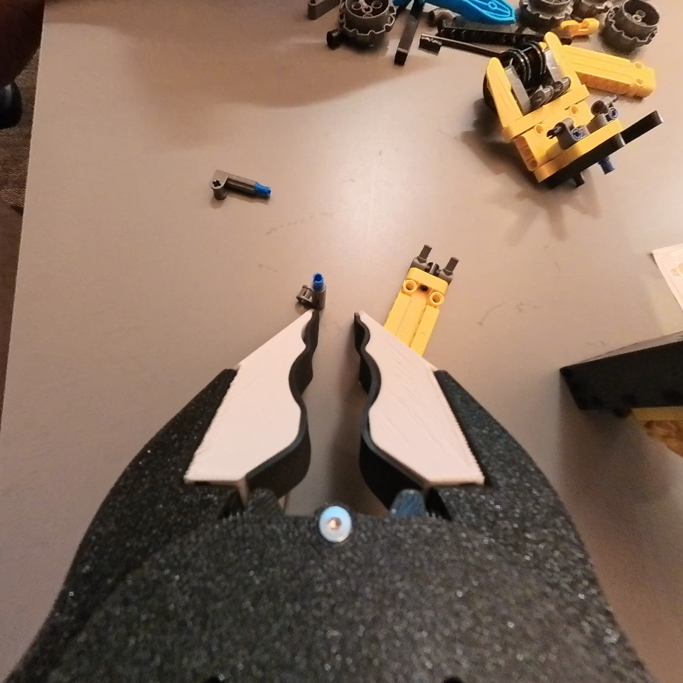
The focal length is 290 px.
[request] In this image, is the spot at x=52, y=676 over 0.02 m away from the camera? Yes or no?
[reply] yes
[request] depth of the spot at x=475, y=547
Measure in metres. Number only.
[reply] 0.049
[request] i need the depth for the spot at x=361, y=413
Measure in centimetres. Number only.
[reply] 14.7
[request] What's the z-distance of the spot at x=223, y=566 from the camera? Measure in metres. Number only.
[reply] 0.047
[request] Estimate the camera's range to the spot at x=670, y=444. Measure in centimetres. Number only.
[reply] 13.3
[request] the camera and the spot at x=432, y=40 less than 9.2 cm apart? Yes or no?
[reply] no
